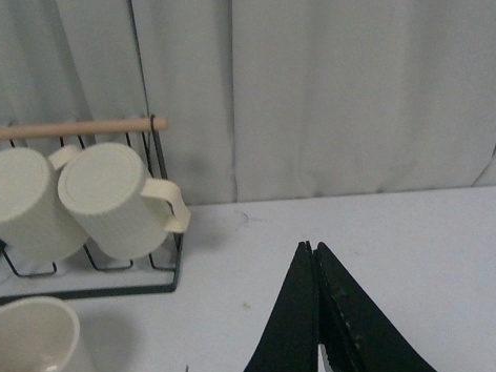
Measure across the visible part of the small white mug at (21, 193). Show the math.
Real size ≈ 10.3 cm
Edges: (16, 149), (28, 256)
Size in the image = √((28 - 16)² + (256 - 149)²) = 108 px
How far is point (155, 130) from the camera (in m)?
0.421
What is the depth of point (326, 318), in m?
0.078
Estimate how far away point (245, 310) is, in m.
0.432
